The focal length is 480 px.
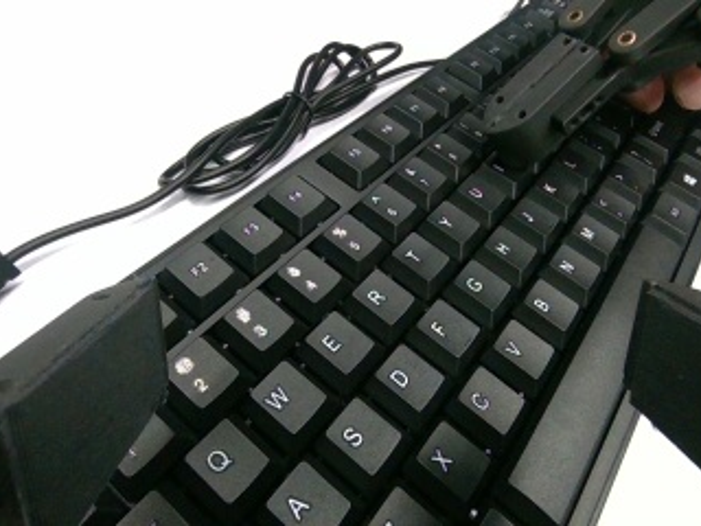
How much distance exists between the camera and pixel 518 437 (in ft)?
0.396

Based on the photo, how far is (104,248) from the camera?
15.3 centimetres

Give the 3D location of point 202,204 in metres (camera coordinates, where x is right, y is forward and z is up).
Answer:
(-0.053, 0.169, 0.021)

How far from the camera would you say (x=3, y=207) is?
0.515 feet

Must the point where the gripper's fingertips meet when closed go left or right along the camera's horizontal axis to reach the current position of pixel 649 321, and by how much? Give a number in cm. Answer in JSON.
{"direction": "right", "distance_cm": 4.0}

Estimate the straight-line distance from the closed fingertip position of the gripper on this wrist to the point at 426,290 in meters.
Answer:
0.027

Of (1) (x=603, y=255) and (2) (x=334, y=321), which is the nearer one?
(2) (x=334, y=321)

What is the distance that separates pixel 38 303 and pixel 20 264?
17mm

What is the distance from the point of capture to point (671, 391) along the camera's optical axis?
75mm

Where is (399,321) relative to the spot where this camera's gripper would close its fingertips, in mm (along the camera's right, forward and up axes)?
(3, 16, -8)

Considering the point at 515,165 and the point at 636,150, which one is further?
the point at 636,150

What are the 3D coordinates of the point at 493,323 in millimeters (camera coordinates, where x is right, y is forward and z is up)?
(41, 136, -17)

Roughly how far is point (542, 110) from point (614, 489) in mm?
114

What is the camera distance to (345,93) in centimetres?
21.0

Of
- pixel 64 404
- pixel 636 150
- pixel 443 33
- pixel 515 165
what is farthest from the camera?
pixel 443 33

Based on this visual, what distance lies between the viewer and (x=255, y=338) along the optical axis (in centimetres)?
11.9

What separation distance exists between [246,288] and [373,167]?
62mm

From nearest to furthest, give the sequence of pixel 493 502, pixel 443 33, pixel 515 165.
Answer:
pixel 493 502 < pixel 515 165 < pixel 443 33

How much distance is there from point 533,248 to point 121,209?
0.132m

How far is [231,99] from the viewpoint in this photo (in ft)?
0.679

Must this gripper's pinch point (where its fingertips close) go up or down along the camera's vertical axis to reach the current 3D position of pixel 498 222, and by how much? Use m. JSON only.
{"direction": "up", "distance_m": 0.021}

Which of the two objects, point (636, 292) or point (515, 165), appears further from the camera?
point (515, 165)

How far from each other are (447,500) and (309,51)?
21.1 cm

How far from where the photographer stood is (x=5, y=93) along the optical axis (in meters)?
0.189

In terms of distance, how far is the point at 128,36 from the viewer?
0.225 metres

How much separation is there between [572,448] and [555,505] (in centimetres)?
1.5

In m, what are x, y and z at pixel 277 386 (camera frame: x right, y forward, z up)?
(-0.017, 0.113, -0.029)
